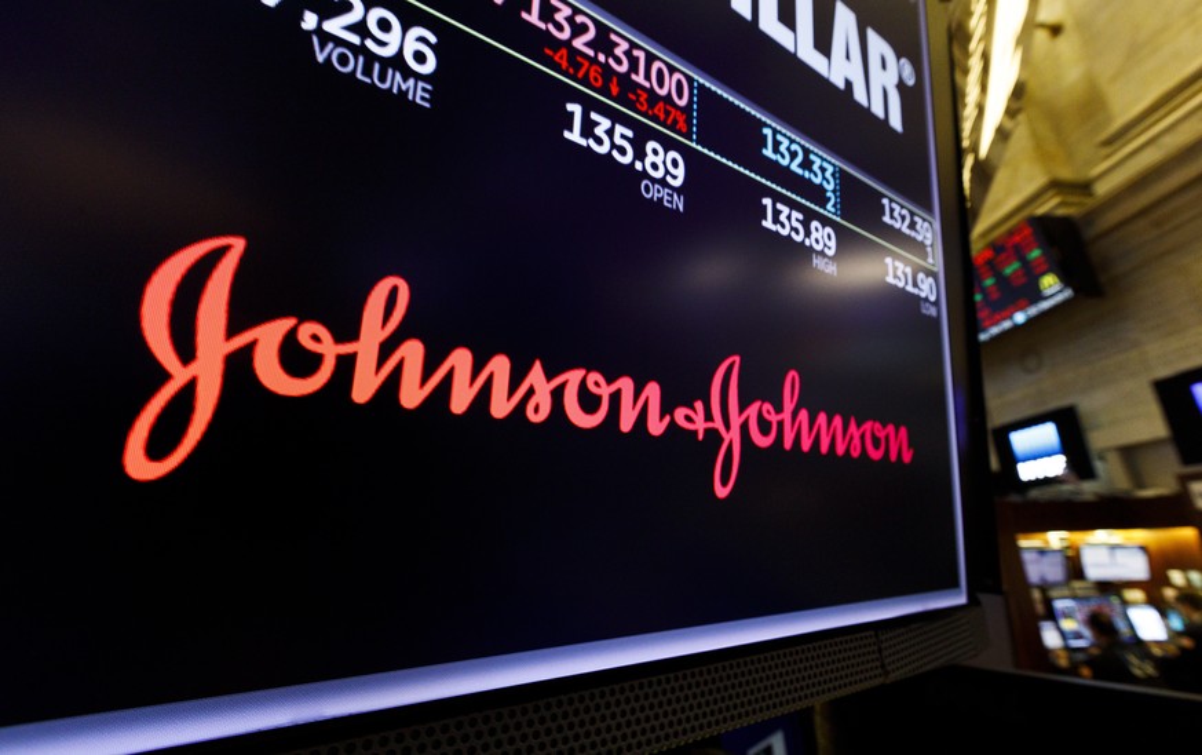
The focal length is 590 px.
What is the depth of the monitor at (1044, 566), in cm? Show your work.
Edge pixels: (1022, 566), (1067, 566)
Actual span ≈ 26.3 cm
Span in the image = 1067 - 1022 = 45 px
Distance = focal length * actual span / span in the image = 590 * 26.3 / 45 = 344.8 cm
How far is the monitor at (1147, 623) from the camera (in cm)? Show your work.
Edge pixels: (1126, 606), (1167, 640)
Actual span ≈ 28.6 cm
Span in the image = sqrt((1167 - 1126)^2 + (640 - 606)^2) = 53 px
Distance = focal length * actual span / span in the image = 590 * 28.6 / 53 = 318.4 cm
